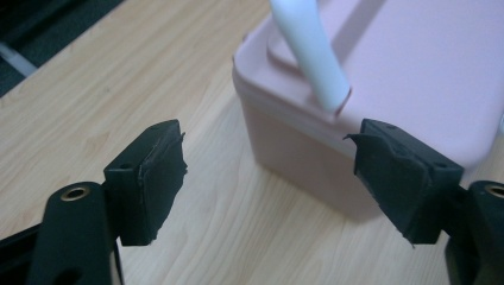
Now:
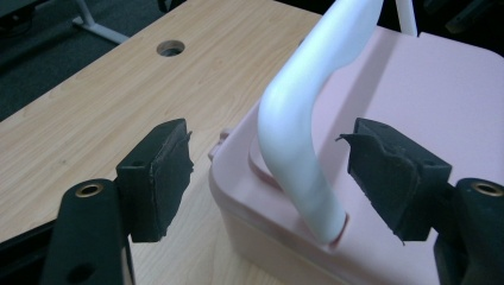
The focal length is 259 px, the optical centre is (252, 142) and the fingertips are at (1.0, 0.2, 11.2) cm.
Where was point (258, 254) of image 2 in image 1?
[277, 155]
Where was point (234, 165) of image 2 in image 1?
[254, 58]
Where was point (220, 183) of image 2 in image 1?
[242, 71]
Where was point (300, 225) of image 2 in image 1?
[310, 99]
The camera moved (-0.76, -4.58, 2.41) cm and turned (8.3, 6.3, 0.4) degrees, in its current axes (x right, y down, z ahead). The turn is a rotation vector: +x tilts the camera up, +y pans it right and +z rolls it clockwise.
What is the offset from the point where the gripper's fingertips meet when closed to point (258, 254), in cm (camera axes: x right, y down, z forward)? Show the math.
Same point in image 1: (277, 155)
Lens distortion: small
With the camera's turn undone = (277, 155) rotated by (-8.3, -6.3, -0.4) degrees = (249, 193)
Parallax in y = 193 - 254 = -61 px
Pixels from centre = 193 - 142 = 51 px
Depth = (focal length * move down - pixels from centre * move ahead) / parallax = (259 * (-4.58) - 51 * 2.41) / (-61) = (-1186.22 - 122.91) / (-61) = -1309.13 / (-61) = 21.5 cm
Right of the camera = (x - centre x) * depth / focal length = (258 - 252) * 21.5 / 259 = 0.5 cm
Down from the camera = (y - centre y) * depth / focal length = (254 - 142) * 21.5 / 259 = 9.3 cm
From the fingertips = (right, down, depth) - fingertips = (0.5, 9.3, 21.5) - (1.0, 0.2, 11.2) = (-0.5, 9.1, 10.3) cm
Between the fingers? no
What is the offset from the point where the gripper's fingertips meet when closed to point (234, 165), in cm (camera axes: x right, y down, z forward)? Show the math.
Same point in image 1: (254, 58)
Lens distortion: small
With the camera's turn undone = (254, 58) rotated by (-8.3, -6.3, -0.4) degrees = (225, 98)
Parallax in y = 98 - 165 = -67 px
Pixels from centre = 98 - 142 = -44 px
Depth = (focal length * move down - pixels from centre * move ahead) / parallax = (259 * (-4.58) - (-44) * 2.41) / (-67) = (-1186.22 - (-106.04)) / (-67) = -1080.18 / (-67) = 16.1 cm
Right of the camera = (x - centre x) * depth / focal length = (234 - 252) * 16.1 / 259 = -1.1 cm
Down from the camera = (y - centre y) * depth / focal length = (165 - 142) * 16.1 / 259 = 1.4 cm
From the fingertips = (right, down, depth) - fingertips = (-1.1, 1.4, 16.1) - (1.0, 0.2, 11.2) = (-2.1, 1.2, 4.9) cm
Between the fingers? no
